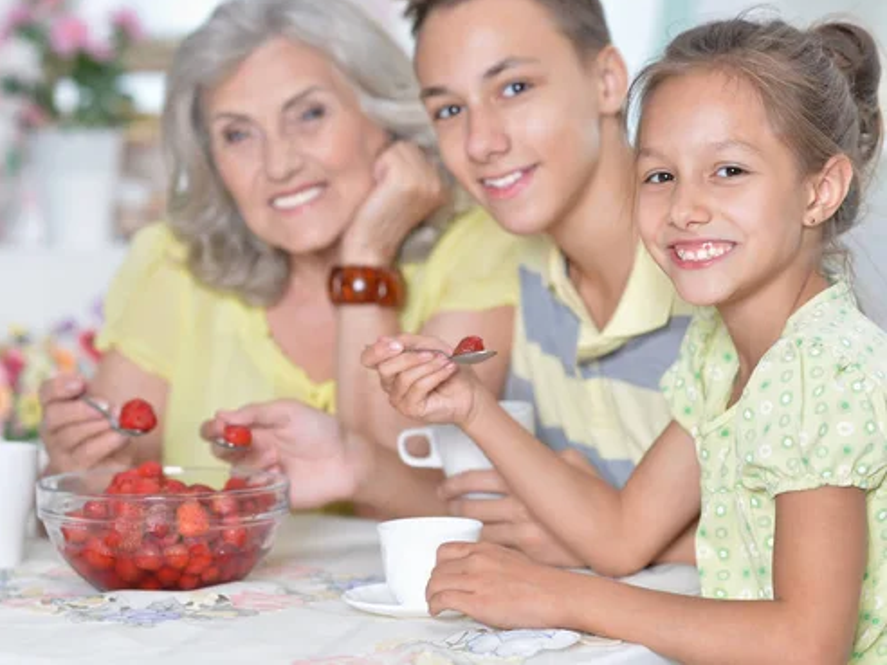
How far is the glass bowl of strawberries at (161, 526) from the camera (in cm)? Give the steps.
Edges: (37, 510), (288, 510)
True span ≈ 18.3 cm
Apparent span = 288 − 37 = 251 px
Focal length ≈ 2400 px
Depth = focal length × true span ÷ apparent span = 2400 × 18.3 ÷ 251 = 175.0 cm
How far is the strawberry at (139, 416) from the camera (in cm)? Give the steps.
Edges: (116, 419), (158, 419)
True span ≈ 3.4 cm
Apparent span = 158 − 116 = 42 px
Depth = focal length × true span ÷ apparent span = 2400 × 3.4 ÷ 42 = 194.3 cm
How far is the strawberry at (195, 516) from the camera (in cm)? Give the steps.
Edges: (193, 501), (193, 536)
True span ≈ 2.6 cm
Apparent span = 536 − 501 = 35 px
Depth = focal length × true span ÷ apparent span = 2400 × 2.6 ÷ 35 = 178.3 cm
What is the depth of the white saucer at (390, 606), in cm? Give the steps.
Edges: (345, 590), (461, 616)
True span ≈ 8.4 cm
Apparent span = √((461 − 345)² + (616 − 590)²) = 119 px
Depth = focal length × true span ÷ apparent span = 2400 × 8.4 ÷ 119 = 169.4 cm
